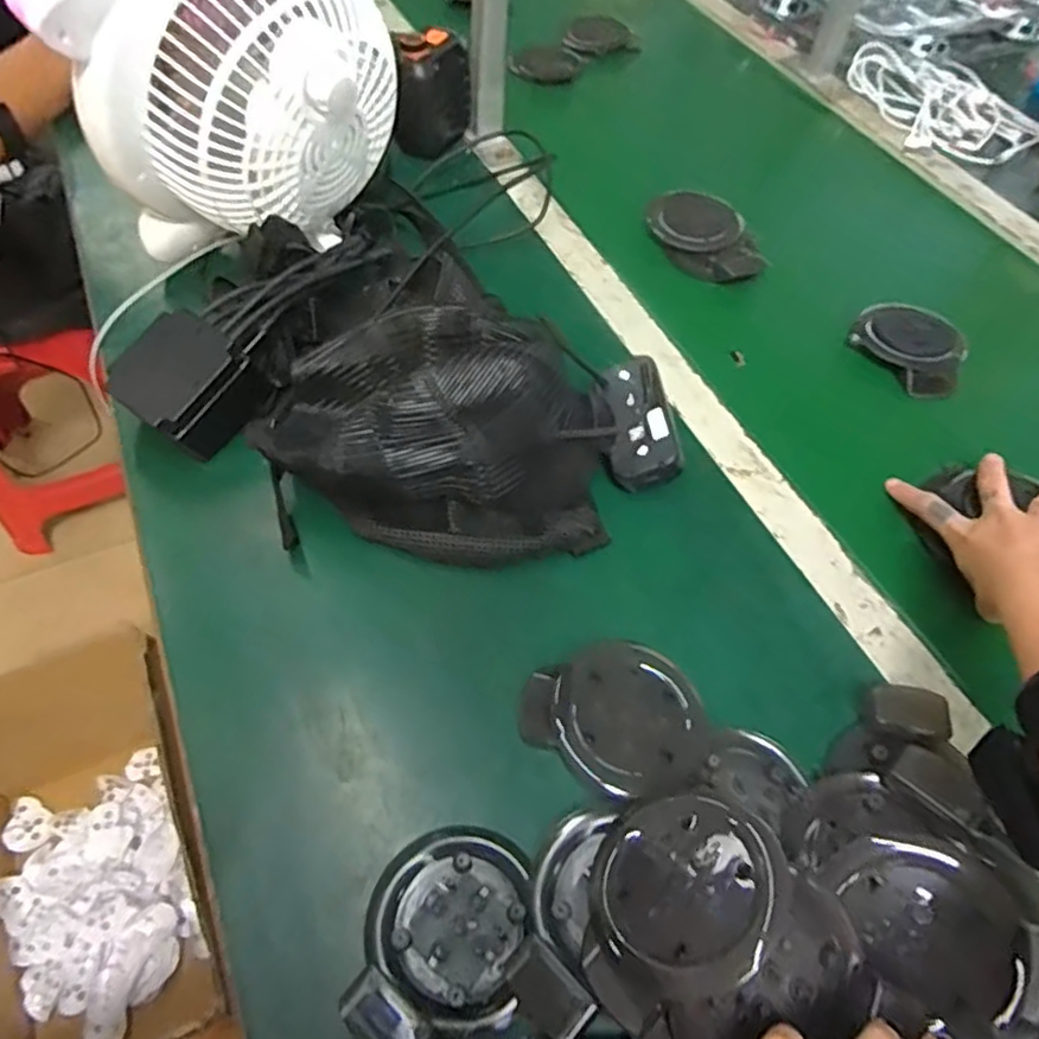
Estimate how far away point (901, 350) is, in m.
0.586
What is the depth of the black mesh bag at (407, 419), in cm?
47.9
